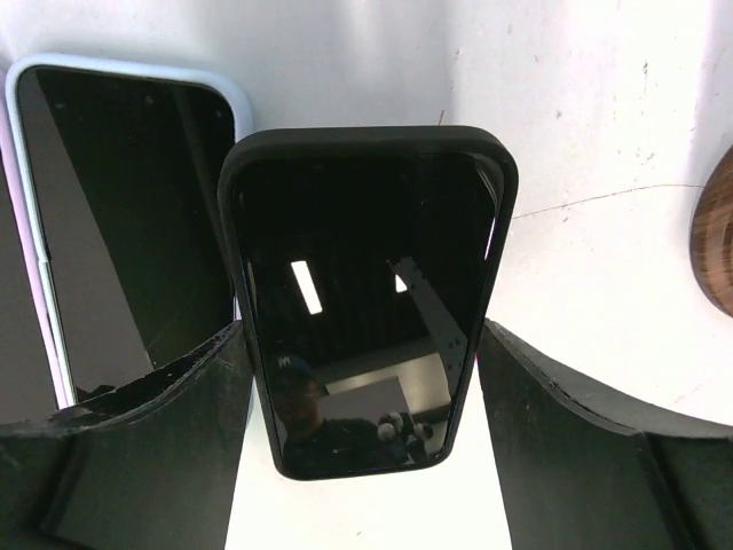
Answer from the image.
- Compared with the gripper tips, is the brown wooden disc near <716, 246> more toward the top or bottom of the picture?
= top
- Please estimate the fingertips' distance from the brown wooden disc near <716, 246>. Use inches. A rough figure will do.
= 5
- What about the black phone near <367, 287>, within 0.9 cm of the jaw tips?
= no
